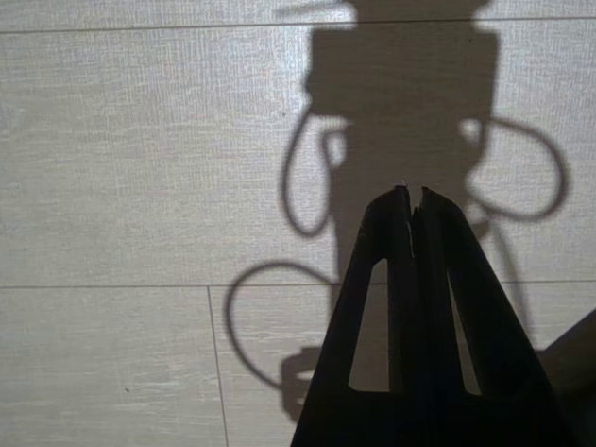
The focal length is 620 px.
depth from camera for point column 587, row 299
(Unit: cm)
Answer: 46.1 cm.
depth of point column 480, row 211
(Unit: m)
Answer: 0.449 m.
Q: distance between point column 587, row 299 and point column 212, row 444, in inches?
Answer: 13.5 in.
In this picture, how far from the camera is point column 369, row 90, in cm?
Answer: 43.1 cm.
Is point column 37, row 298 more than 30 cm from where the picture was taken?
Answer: Yes.
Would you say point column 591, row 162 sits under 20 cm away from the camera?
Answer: No.
